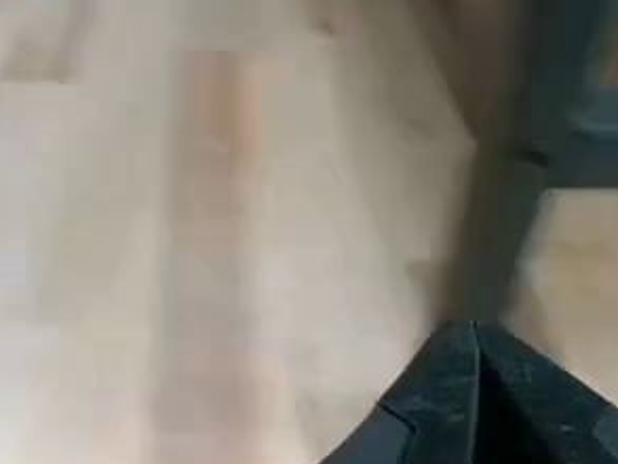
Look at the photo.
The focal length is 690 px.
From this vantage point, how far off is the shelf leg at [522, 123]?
~0.125 m

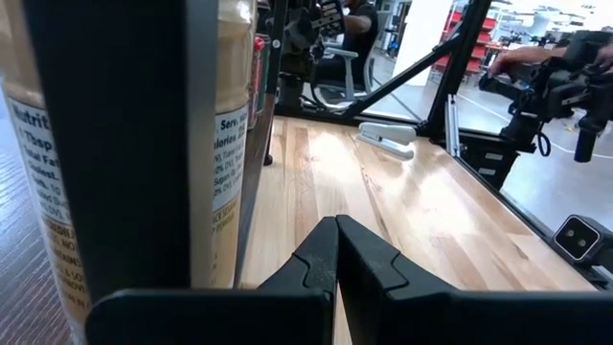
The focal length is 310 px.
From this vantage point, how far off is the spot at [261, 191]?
~0.418 m

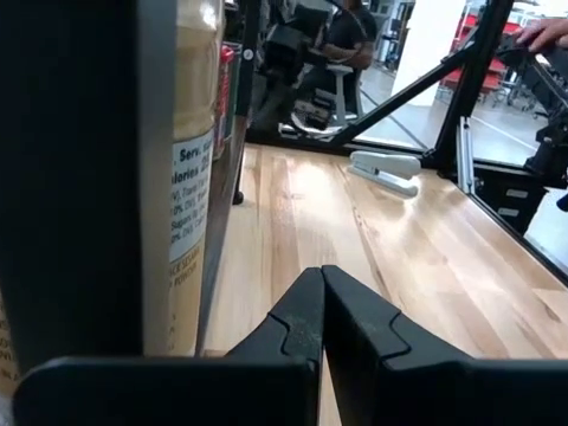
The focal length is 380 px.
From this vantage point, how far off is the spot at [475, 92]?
~0.710 m

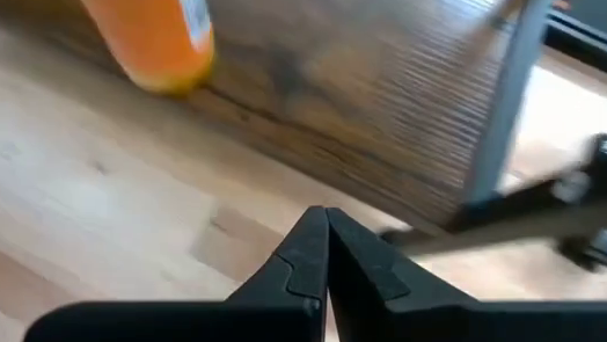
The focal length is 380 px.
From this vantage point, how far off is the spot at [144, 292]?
~0.256 m

